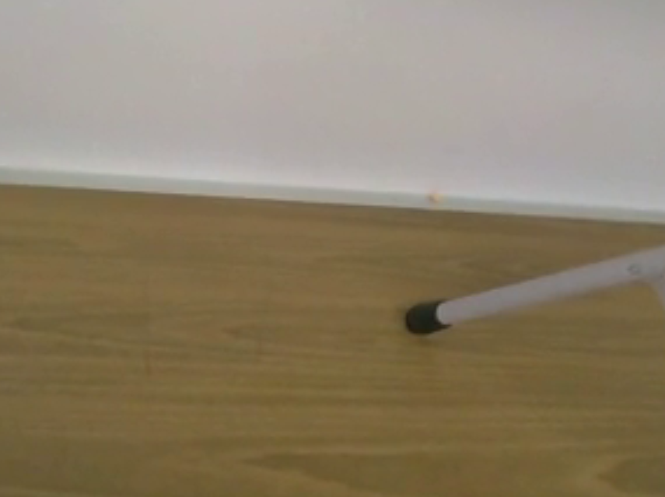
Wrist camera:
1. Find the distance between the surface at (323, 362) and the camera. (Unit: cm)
53.2 cm
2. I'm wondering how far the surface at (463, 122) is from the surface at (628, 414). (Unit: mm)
228 mm
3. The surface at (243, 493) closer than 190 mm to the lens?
no
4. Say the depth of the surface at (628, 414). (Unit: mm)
552 mm
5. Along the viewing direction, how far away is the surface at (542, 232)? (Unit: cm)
67.3 cm
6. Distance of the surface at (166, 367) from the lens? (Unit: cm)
50.4 cm
